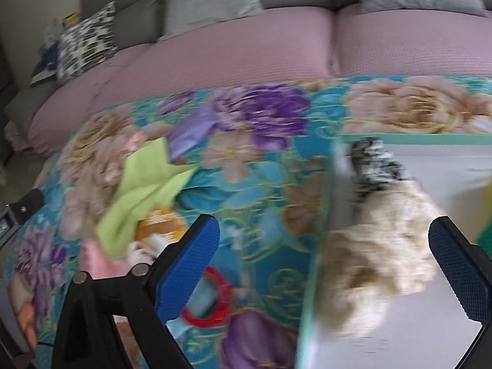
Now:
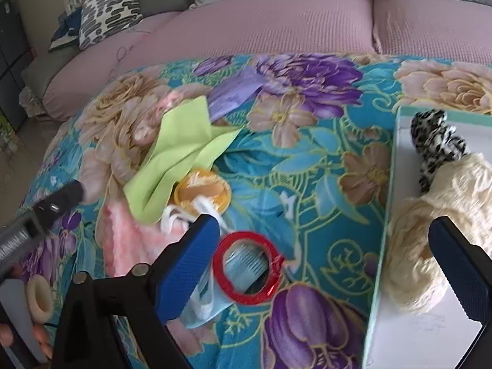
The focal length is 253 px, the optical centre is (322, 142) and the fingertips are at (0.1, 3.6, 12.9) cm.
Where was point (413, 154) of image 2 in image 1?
[349, 183]
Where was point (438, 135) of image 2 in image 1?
[363, 165]
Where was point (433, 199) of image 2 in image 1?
[354, 232]
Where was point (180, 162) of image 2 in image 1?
[142, 201]
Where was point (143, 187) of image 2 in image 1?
[112, 226]
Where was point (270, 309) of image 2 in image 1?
[226, 331]
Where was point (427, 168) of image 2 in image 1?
[357, 198]
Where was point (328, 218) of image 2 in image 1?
[272, 248]
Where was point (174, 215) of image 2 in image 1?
[139, 249]
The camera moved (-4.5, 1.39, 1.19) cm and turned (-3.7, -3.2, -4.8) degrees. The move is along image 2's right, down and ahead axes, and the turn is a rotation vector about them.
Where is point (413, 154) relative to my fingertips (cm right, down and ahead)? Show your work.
Match in image 1: (349, 183)
Lens distortion: small
Corrected for the turn = (349, 183) rotated by (3.7, 3.2, 4.8) degrees = (360, 169)
Shift in x = 360 - 413 = -53 px
Pixels from centre = 360 - 322 = 38 px
Depth = (focal length * move right - pixels from centre * move ahead) / shift = (253 * (-4.5) - 38 * 1.19) / (-53) = (-1138.5 - 45.22) / (-53) = -1183.72 / (-53) = 22.3 cm
Right of the camera ~ 8.4 cm
Down from the camera ~ 1.1 cm
Offset = (right, down, depth) - fingertips = (8.4, 1.1, 22.3) - (0.1, 3.6, 12.9) = (8.3, -2.5, 9.4) cm
Between the fingers? no
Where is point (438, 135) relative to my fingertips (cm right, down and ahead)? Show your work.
Match in image 1: (363, 165)
Lens distortion: too large to triangulate
Depth ~ 18.2 cm
Right of the camera ~ 9.1 cm
Down from the camera ~ -0.6 cm
Offset = (right, down, depth) - fingertips = (9.1, -0.6, 18.2) - (0.1, 3.6, 12.9) = (9.0, -4.2, 5.3) cm
Between the fingers? no
